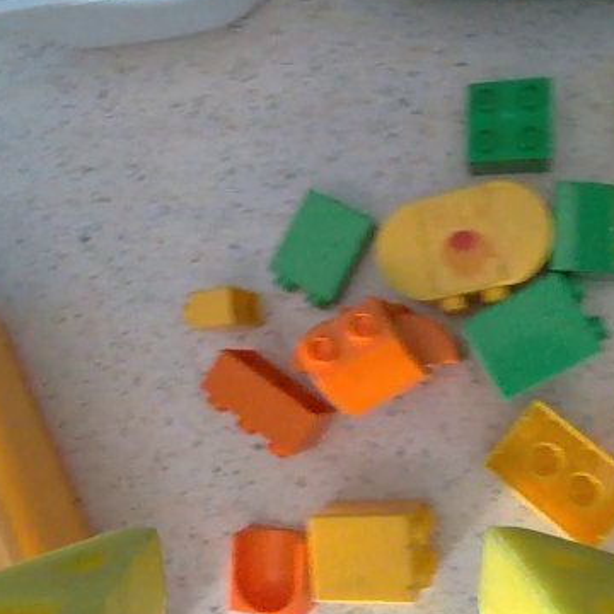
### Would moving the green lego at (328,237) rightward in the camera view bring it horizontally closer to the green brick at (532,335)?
Yes

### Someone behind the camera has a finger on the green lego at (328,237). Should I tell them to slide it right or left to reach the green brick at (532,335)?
Right

